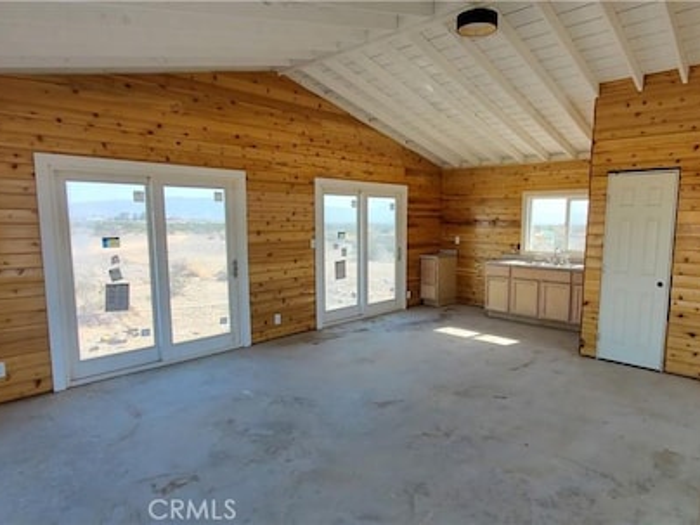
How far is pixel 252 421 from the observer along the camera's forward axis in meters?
3.44

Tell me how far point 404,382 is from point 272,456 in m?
1.52

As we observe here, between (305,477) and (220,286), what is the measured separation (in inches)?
112

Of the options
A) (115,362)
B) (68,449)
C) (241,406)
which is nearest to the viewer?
(68,449)

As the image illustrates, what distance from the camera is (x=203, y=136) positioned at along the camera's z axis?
4804 mm

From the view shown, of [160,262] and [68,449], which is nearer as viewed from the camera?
[68,449]

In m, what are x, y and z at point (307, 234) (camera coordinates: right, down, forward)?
(-0.50, -0.35, 5.88)

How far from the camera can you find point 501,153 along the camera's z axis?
6718 mm

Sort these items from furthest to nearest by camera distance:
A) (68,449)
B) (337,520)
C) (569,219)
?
(569,219) → (68,449) → (337,520)

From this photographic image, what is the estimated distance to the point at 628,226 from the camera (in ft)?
14.1

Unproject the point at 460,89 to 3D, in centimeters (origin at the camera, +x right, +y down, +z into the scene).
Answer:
(117, -182, 479)

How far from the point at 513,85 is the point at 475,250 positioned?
3434 millimetres

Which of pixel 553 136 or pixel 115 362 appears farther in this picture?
pixel 553 136

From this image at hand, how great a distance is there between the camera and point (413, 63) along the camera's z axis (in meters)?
4.45

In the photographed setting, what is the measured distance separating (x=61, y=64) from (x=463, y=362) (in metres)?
4.18

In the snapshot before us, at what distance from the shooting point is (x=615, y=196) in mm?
4347

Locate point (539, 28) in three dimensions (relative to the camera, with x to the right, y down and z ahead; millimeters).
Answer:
(1521, -1862, 3574)

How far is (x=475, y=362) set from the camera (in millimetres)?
4565

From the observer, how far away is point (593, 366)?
4416 millimetres

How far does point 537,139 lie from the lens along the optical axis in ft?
19.4

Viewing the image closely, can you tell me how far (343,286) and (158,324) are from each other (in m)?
2.49

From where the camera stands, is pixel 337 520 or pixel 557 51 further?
pixel 557 51

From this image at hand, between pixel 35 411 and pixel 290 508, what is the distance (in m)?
2.45
